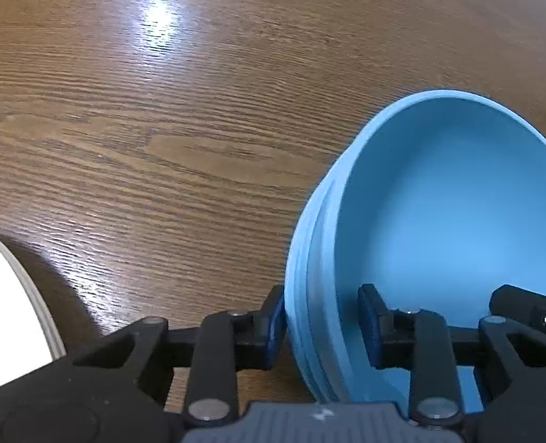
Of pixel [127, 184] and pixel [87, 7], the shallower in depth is pixel [127, 184].
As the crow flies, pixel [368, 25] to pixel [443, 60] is 7.0 centimetres.
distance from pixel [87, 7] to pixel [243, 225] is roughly 22.0 centimetres
